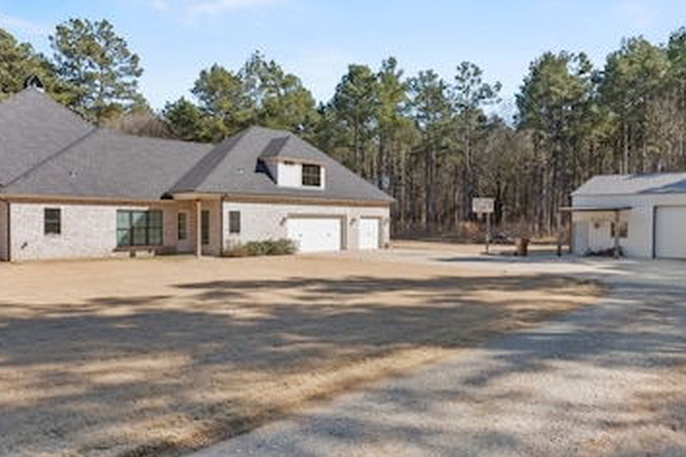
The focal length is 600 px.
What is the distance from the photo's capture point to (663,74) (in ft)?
120

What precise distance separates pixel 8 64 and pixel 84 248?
2131 centimetres

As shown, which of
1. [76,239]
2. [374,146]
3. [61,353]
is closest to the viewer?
[61,353]

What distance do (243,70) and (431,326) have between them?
38.4m

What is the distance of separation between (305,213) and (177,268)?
9.34 metres

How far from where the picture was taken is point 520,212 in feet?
164

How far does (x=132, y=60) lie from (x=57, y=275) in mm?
28769

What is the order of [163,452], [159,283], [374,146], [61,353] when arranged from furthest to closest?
1. [374,146]
2. [159,283]
3. [61,353]
4. [163,452]

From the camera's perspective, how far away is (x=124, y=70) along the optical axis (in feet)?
134

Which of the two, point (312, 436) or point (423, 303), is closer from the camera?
point (312, 436)

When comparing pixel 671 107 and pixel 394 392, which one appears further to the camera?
pixel 671 107

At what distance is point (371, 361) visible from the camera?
22.6ft

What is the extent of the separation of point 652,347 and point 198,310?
7.05 m

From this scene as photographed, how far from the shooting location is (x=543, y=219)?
146ft

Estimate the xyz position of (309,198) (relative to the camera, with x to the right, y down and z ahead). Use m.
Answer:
(-1.58, -1.34, 27.02)

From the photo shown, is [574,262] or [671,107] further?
[671,107]

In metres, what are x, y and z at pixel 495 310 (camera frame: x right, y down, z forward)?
(2.68, 1.47, 10.71)

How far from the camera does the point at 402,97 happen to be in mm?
44336

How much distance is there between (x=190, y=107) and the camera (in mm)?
41780

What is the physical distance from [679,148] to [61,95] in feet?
132

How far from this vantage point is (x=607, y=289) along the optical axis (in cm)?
1406

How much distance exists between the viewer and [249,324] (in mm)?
9260

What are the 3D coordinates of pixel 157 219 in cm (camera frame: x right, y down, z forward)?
(-778, -35, 2473)
